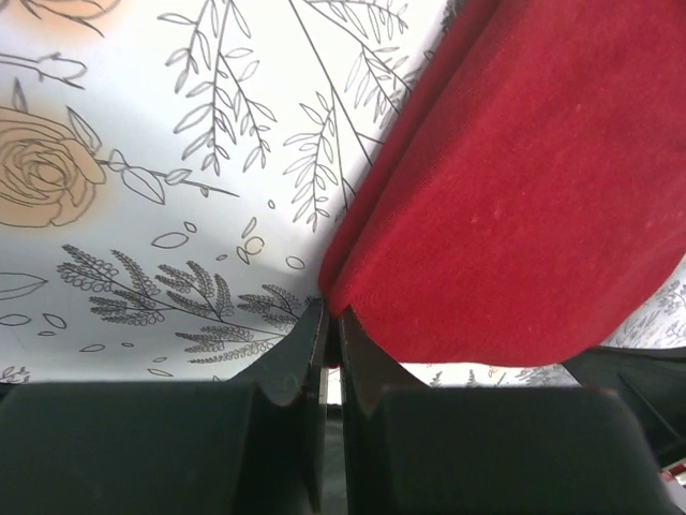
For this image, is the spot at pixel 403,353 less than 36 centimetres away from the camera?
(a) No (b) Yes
(b)
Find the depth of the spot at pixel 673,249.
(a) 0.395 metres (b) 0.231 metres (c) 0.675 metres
(b)
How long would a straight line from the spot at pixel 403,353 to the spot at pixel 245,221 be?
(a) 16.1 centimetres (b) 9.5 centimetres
(b)
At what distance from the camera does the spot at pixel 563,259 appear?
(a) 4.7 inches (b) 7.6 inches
(b)
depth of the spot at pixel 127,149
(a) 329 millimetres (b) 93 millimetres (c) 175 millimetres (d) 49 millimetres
(b)
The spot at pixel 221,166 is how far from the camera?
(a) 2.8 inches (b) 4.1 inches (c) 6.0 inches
(b)
